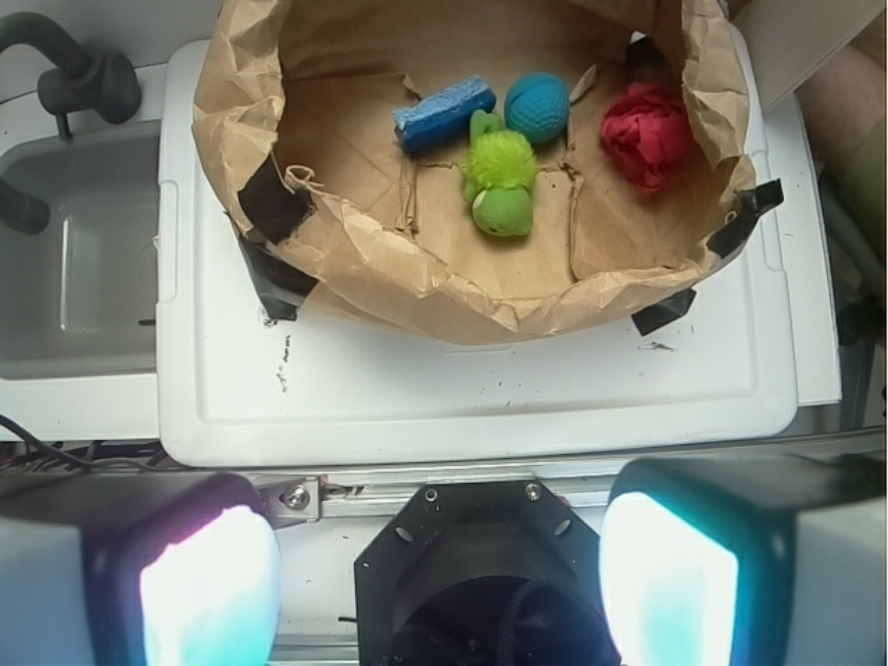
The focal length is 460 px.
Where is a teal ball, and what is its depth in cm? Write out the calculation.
Location: (537, 110)
Opposite edges: (536, 72), (536, 144)
Apparent size = 144 − 72 = 72 px
Actual size ≈ 4.1 cm
Depth = focal length × actual size ÷ apparent size = 460 × 4.1 ÷ 72 = 26.2 cm
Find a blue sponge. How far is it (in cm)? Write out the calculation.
Location: (444, 113)
Opposite edges: (435, 94), (455, 137)
Apparent size = √((455 − 435)² + (137 − 94)²) = 47 px
Actual size ≈ 2.8 cm
Depth = focal length × actual size ÷ apparent size = 460 × 2.8 ÷ 47 = 27.4 cm
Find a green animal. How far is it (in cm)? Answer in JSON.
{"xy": [502, 176], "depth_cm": 26.4}
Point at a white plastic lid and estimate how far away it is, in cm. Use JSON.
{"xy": [484, 403], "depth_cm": 28.5}
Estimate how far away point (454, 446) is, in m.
0.28
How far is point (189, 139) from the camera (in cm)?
30.7
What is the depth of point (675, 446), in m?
0.28
